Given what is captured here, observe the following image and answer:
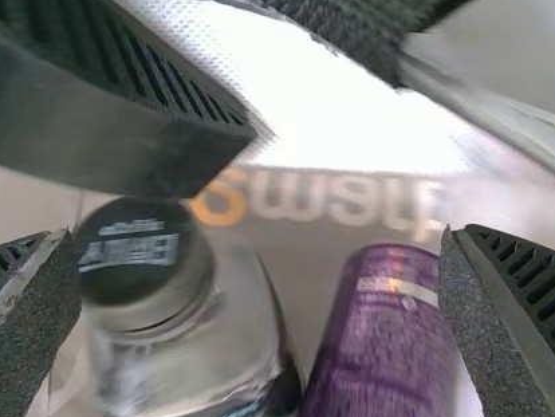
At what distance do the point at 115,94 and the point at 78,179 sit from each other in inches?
0.70

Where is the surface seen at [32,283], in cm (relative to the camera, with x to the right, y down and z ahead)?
(-4.4, 1.3, 9.5)

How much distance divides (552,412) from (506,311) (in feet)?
0.07

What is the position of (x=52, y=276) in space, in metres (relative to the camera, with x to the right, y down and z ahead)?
(-0.044, 0.013, 0.104)

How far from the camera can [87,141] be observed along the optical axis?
0.09 metres

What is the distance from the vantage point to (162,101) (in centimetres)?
9.8

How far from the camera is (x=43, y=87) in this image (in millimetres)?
82

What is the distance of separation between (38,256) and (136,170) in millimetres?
25

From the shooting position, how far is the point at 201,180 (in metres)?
0.11

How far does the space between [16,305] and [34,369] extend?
15mm

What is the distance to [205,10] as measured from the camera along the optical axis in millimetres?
109

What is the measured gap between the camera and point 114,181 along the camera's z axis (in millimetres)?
100

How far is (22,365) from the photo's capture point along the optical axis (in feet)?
0.30

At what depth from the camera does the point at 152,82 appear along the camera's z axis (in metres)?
0.10

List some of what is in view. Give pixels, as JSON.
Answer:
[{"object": "bottle", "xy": [189, 351]}, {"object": "dark cap", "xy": [137, 252]}, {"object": "purple can", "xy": [365, 397]}]
